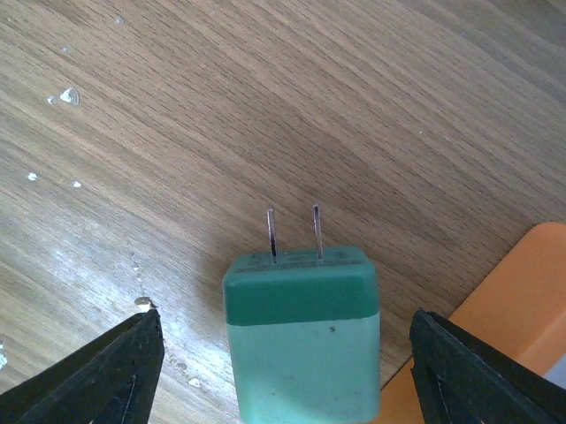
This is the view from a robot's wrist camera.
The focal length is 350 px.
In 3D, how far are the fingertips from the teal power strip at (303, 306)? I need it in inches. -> roughly 0.5 inches
